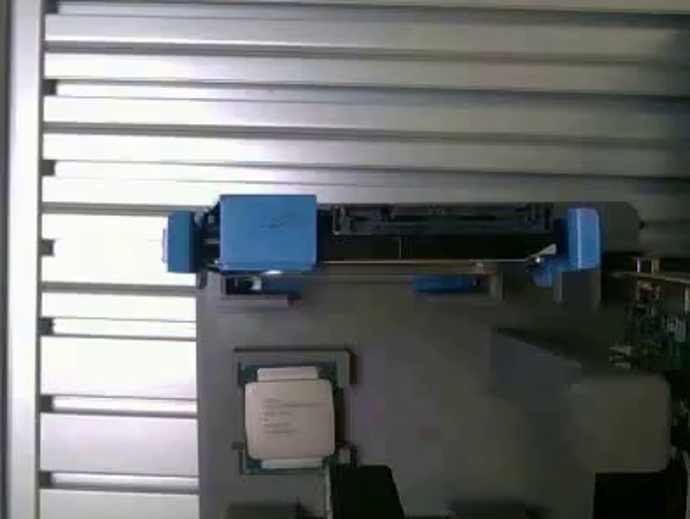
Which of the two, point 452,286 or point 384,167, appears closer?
point 452,286

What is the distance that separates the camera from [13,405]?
0.339 m

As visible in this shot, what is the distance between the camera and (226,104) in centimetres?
34.4

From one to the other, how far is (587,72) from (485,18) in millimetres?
57

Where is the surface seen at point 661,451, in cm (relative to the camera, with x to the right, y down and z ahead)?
(9.2, 5.6, 20.4)

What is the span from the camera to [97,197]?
341mm

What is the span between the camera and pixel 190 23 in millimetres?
343

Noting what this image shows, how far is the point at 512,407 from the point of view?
340 millimetres

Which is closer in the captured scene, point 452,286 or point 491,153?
point 452,286

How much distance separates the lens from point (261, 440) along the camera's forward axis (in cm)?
32.2

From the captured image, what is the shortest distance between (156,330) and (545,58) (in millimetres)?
236

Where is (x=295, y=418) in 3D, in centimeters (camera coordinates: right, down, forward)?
(-2.4, 7.5, 32.3)

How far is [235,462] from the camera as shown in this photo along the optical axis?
1.079 ft

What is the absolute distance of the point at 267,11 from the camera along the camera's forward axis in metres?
0.346

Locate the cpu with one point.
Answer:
(288, 412)

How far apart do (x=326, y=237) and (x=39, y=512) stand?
0.832ft

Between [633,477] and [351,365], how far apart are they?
5.21 inches
